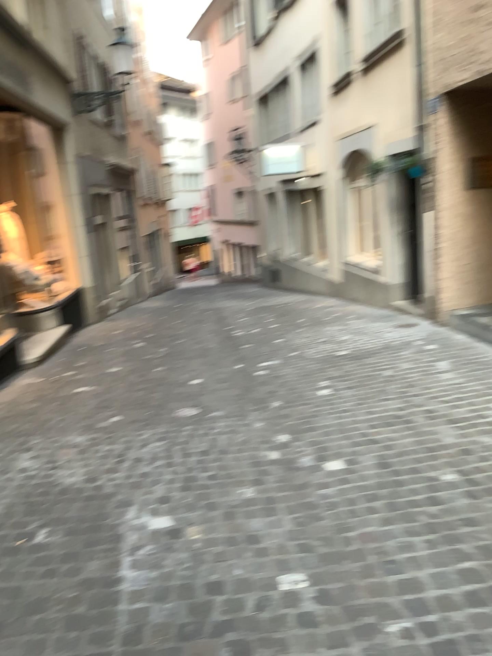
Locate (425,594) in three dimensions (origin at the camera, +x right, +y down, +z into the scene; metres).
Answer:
(0.68, 1.02, 2.09)

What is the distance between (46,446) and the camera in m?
3.74

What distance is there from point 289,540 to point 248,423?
1.55 metres

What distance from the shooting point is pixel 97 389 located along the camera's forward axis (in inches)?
196

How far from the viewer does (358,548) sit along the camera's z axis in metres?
2.39

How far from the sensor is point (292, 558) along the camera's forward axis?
7.70 feet

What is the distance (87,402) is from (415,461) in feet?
9.04

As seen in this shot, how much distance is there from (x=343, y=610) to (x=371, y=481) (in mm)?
992

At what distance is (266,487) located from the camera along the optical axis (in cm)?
300

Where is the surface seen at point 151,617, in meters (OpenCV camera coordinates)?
(-0.36, 1.08, 2.04)

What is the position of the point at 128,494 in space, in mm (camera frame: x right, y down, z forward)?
(-648, 918, 2988)

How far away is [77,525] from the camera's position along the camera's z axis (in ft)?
8.85

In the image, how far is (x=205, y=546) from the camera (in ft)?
8.11

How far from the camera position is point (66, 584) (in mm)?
2254

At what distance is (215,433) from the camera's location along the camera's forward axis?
384 centimetres

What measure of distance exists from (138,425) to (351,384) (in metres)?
1.79

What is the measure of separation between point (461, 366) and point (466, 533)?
2.57m
